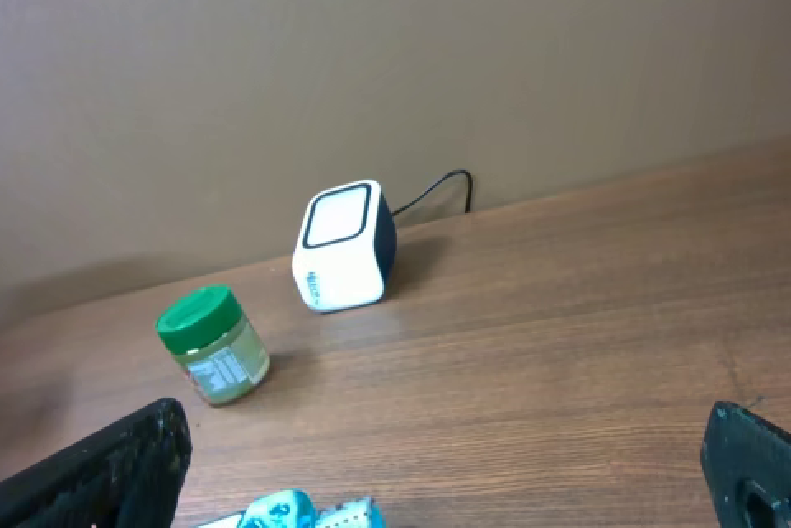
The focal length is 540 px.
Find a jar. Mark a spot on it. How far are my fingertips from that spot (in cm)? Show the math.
Where the fingertips would meet: pixel (445, 426), depth ≈ 9.5 cm
Jar: pixel (208, 335), depth ≈ 42.8 cm
Ahead = object depth - fingertip depth = 42.8 - 9.5 = 33.3 cm
Right of the fingertips ≈ -19.1 cm
Down from the fingertips ≈ 5.0 cm
Total distance = √(ahead² + right² + down²) = √(33.3² + (-19.1)² + 5.0²) = 38.7 cm
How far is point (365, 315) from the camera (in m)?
0.514
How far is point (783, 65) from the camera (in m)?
0.530
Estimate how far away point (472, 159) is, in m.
0.625
